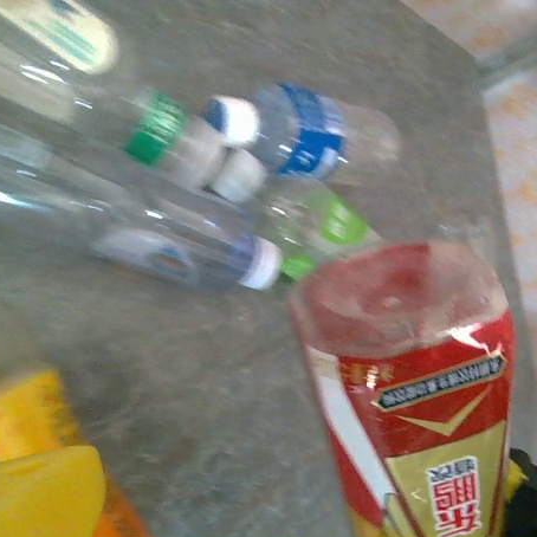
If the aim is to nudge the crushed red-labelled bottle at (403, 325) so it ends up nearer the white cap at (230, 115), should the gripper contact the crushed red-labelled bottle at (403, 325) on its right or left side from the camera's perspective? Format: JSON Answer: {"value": "right"}
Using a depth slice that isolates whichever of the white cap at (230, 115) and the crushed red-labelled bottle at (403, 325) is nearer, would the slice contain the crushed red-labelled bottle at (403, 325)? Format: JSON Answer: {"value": "yes"}
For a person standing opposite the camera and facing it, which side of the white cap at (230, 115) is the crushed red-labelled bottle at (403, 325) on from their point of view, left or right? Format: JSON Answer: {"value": "left"}
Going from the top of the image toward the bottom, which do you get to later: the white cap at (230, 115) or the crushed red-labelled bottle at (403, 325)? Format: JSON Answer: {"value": "the crushed red-labelled bottle"}
